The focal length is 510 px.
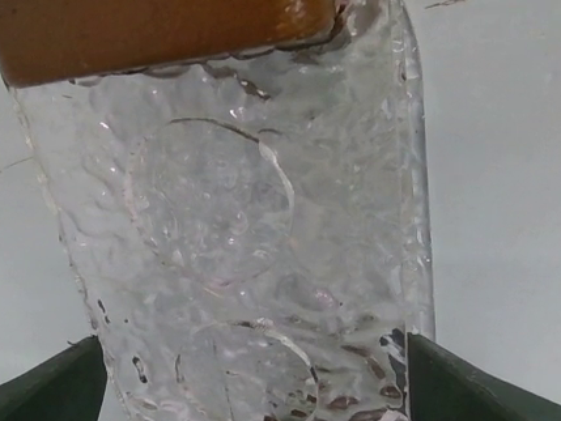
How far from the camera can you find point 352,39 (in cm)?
9.0

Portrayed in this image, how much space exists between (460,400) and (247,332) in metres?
0.053

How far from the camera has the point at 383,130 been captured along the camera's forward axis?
9.7 centimetres

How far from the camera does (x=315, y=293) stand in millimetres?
115

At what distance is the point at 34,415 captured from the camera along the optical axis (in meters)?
0.082

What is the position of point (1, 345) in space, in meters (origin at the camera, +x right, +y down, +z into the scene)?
(-0.146, 0.071, 0.256)

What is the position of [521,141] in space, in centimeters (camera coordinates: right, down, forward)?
(6.9, -1.9, 15.1)

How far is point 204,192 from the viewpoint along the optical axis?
10.8 cm

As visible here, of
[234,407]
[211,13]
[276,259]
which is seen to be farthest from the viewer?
[234,407]

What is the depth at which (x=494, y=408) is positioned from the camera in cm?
8.2

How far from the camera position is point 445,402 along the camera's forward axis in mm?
94

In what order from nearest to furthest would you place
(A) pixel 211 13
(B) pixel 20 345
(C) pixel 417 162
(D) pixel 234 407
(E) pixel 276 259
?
(A) pixel 211 13 < (E) pixel 276 259 < (D) pixel 234 407 < (C) pixel 417 162 < (B) pixel 20 345

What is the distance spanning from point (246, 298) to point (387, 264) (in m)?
0.033

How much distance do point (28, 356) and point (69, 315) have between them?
0.047 metres

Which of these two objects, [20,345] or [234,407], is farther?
[20,345]

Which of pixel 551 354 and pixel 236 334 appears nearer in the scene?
pixel 236 334

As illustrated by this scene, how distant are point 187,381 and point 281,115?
0.077 m

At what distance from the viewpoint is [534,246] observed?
0.530 feet

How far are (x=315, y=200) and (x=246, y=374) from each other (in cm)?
5.2

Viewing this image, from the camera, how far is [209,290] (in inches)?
4.71

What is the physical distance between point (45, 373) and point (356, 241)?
0.226 feet

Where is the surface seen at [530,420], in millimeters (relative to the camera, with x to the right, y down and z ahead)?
(38, 32, 76)

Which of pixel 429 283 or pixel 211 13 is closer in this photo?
pixel 211 13
